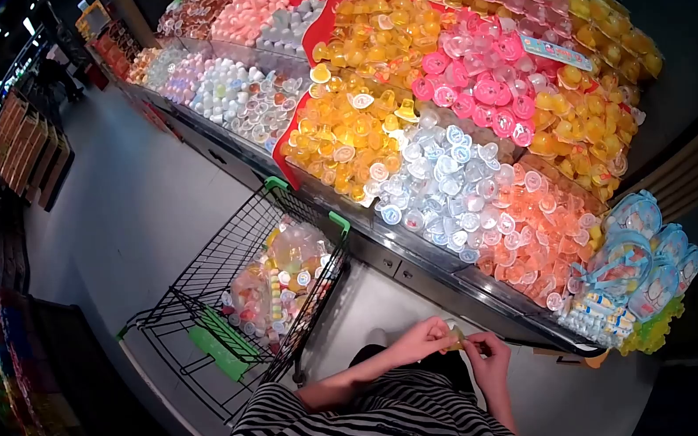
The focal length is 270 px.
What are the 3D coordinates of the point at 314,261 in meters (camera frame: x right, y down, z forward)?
(-0.138, 0.172, 1.074)

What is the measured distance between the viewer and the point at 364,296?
1.462m

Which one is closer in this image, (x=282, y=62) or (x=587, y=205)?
(x=587, y=205)

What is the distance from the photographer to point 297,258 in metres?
0.964

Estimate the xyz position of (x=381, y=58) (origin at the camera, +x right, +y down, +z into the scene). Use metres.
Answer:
(0.078, -0.403, 0.596)

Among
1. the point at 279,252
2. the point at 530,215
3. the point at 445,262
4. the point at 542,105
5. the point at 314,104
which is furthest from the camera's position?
the point at 279,252

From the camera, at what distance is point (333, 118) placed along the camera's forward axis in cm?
69.2

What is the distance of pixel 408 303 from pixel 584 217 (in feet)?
3.489

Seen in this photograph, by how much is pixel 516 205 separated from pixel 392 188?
31.4 cm

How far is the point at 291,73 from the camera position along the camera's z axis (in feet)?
2.722

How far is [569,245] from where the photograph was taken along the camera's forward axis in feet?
1.722

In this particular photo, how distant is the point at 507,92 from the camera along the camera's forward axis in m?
0.503

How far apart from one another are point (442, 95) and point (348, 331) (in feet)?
4.198

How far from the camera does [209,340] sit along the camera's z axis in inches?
32.18

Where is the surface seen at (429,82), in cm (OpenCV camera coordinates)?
(18.4, -31.5, 55.2)

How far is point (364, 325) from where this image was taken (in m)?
1.425

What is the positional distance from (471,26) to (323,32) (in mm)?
400

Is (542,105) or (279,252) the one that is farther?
(279,252)

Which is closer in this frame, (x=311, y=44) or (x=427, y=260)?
(x=311, y=44)

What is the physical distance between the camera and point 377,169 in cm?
67.0

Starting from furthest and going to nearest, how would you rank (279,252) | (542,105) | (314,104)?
(279,252) → (314,104) → (542,105)

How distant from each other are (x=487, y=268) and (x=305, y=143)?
0.566 m

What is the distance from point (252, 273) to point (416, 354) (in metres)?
0.818
